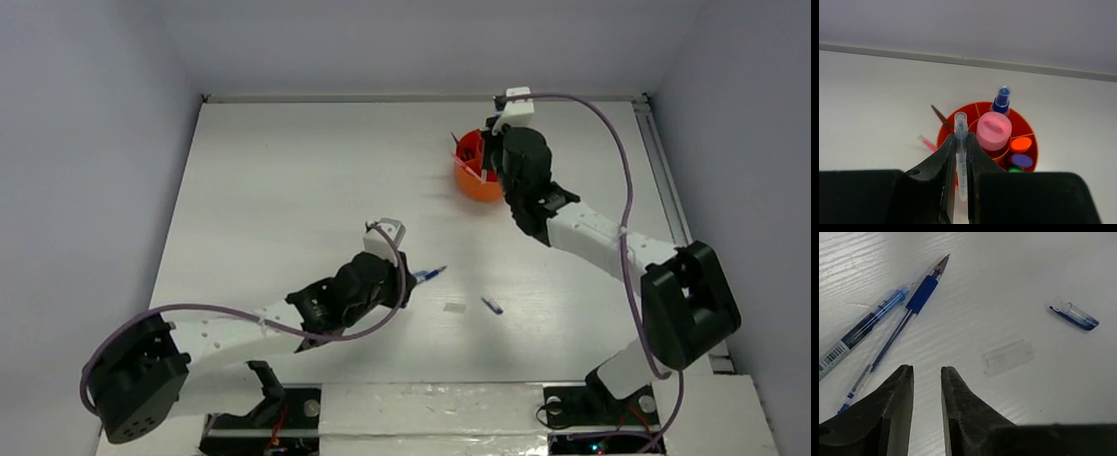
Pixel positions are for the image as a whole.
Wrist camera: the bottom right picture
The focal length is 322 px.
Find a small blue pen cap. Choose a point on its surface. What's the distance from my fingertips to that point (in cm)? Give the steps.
Where the fingertips would meet: pixel (925, 371), depth ≈ 14.9 cm
Small blue pen cap: pixel (1075, 316), depth ≈ 27.2 cm
Forward = object depth - fingertip depth = 27.2 - 14.9 = 12.3 cm
Right of the fingertips ≈ 12.3 cm
Down from the fingertips ≈ -3.3 cm
Distance = √(forward² + right² + down²) = √(12.3² + 12.3² + (-3.3)²) = 17.7 cm
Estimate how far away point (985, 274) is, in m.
0.252
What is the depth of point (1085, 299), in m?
0.283
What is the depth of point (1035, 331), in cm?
26.1
